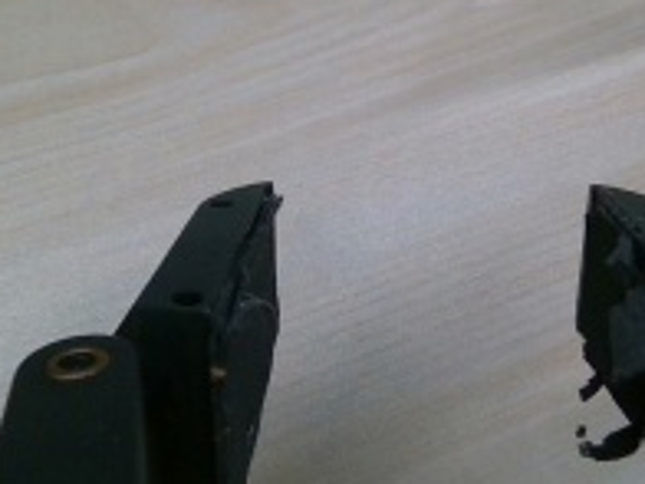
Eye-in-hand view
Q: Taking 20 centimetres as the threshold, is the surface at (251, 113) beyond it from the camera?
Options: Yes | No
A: No
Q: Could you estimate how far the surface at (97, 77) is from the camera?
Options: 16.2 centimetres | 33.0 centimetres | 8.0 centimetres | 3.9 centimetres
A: 16.2 centimetres
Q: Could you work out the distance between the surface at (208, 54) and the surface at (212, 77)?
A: 0.7 centimetres
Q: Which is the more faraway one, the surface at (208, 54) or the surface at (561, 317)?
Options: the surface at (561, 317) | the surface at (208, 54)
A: the surface at (208, 54)
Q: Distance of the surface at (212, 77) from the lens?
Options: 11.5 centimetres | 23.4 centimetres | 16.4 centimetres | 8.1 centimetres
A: 16.4 centimetres
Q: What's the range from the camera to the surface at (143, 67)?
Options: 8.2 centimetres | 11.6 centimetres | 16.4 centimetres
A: 16.4 centimetres
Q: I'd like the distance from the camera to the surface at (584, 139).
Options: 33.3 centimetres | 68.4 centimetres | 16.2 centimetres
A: 16.2 centimetres
